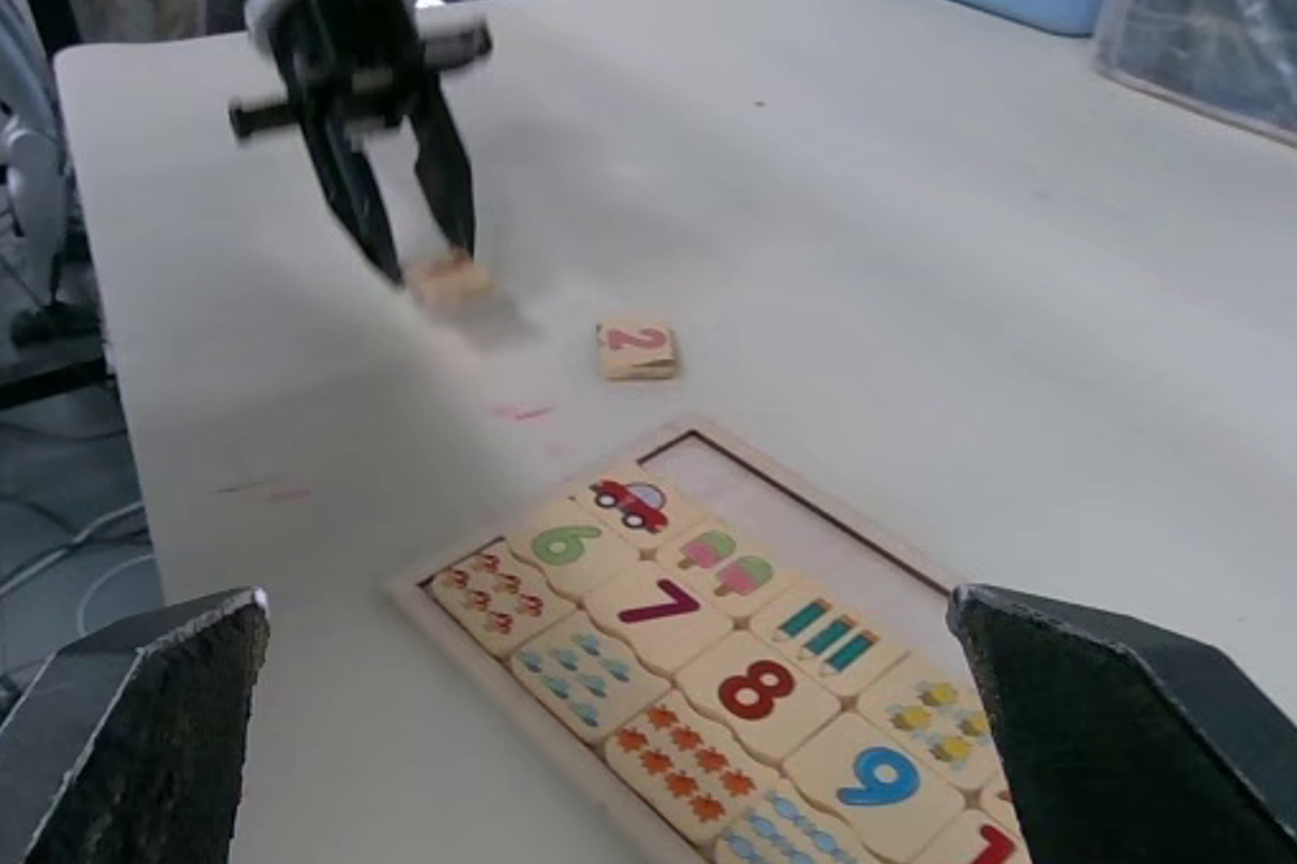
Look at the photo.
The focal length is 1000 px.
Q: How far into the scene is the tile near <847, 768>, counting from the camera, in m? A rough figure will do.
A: 0.24 m
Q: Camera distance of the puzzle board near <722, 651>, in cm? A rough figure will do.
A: 26 cm
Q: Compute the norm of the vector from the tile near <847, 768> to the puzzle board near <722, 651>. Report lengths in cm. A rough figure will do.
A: 4 cm
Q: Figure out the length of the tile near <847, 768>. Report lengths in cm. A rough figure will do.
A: 3 cm
